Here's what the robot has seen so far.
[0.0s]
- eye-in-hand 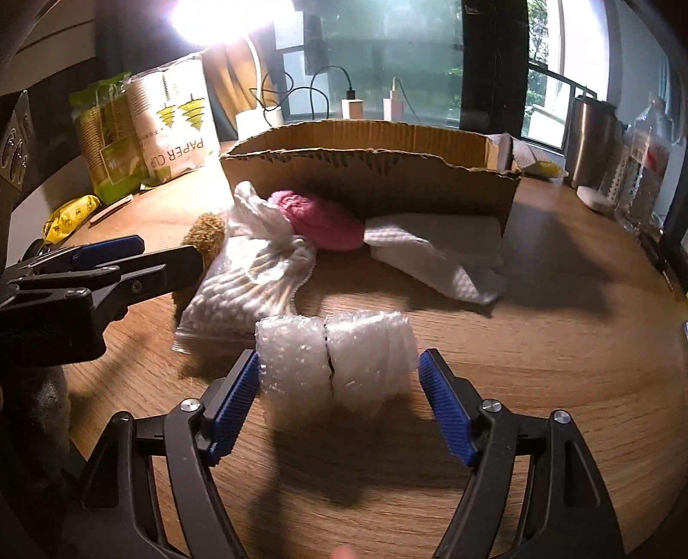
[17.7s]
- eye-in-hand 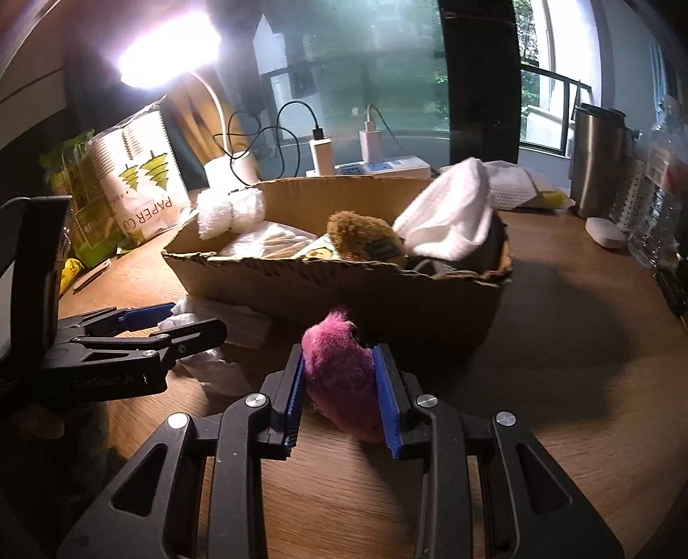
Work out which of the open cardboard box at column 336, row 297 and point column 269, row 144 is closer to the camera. In the comparison between the open cardboard box at column 336, row 297 and point column 269, row 144, the closer to the camera is the open cardboard box at column 336, row 297.
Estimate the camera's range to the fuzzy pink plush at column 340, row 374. From the viewpoint of this photo, the fuzzy pink plush at column 340, row 374 is 10.3 centimetres away.
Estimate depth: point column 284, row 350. The depth at point column 284, row 350 is 18.5 centimetres.
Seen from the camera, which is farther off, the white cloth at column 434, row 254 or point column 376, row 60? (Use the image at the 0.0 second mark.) Between the white cloth at column 434, row 254 and point column 376, row 60, the object deeper in the scene is point column 376, row 60.
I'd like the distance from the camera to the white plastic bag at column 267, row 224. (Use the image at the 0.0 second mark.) The range from the camera to the white plastic bag at column 267, row 224 is 17.3 centimetres.
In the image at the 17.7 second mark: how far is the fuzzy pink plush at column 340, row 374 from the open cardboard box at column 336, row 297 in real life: Taking depth into account, the open cardboard box at column 336, row 297 and the fuzzy pink plush at column 340, row 374 are 5.9 centimetres apart.
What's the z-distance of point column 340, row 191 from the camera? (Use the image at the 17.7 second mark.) Looking through the camera, point column 340, row 191 is about 24.8 centimetres away.
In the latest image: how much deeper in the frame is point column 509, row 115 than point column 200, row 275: Depth-wise, point column 509, row 115 exceeds point column 200, row 275 by 15.2 centimetres.
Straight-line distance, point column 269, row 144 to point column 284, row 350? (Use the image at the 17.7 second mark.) Measured point to point, point column 269, row 144 and point column 284, row 350 are 42.4 centimetres apart.
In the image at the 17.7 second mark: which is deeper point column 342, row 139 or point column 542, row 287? Depth comparison of point column 342, row 139 and point column 542, row 287: the farther is point column 342, row 139.
